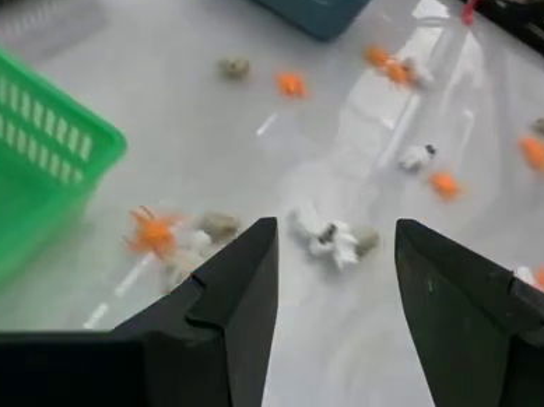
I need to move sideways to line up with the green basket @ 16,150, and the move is 15.7 cm left.
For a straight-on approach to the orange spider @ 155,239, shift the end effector 8.6 cm left and 6.8 cm down.
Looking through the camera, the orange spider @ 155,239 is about 24.2 cm away.
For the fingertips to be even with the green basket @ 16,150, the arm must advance 12.4 cm.
